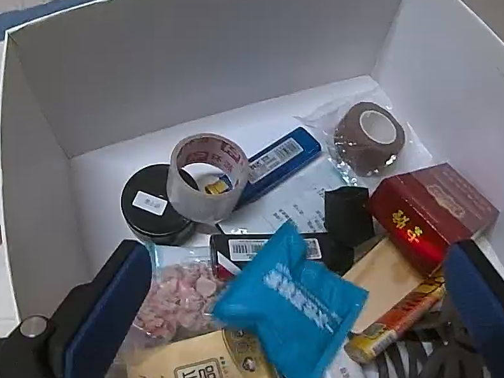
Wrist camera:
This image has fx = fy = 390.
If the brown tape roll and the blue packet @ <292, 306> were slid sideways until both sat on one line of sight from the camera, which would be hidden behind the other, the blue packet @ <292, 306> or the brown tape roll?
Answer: the brown tape roll
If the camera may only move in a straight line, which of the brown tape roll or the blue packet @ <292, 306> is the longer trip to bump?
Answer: the brown tape roll
